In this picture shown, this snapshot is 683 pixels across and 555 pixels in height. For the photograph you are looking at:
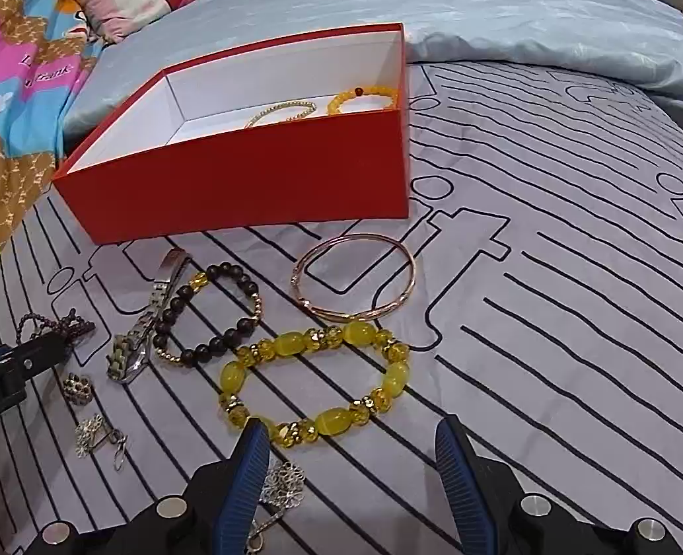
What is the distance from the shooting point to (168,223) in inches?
9.67

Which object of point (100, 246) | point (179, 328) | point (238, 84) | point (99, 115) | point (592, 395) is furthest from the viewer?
point (99, 115)

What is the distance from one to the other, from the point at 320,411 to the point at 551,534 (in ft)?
0.374

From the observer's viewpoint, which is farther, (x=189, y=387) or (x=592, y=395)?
(x=189, y=387)

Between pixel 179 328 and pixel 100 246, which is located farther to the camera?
pixel 100 246

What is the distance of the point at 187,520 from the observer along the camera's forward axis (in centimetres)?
6.7

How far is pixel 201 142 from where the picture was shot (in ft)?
0.637

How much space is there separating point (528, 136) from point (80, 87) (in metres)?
0.628

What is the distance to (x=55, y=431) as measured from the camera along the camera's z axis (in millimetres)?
174

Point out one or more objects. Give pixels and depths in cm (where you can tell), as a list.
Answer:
- small yellow bead bracelet (364, 96)
- blue sheet (547, 8): 43.3 cm
- striped cloth (614, 379): 14.2 cm
- red box (251, 173): 20.9 cm
- silver flower chain (277, 491)
- round brooch (76, 391): 17.8 cm

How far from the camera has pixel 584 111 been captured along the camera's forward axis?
282mm

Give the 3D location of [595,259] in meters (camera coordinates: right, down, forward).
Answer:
(0.131, -0.013, 0.184)

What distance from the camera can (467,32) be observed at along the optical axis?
1.154 ft

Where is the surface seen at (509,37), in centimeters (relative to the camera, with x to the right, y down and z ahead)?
(16.8, -25.3, 34.5)

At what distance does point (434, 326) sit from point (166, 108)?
1.084 ft

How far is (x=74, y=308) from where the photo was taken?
230mm

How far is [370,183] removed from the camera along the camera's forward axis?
207 millimetres

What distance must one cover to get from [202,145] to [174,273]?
0.074 meters
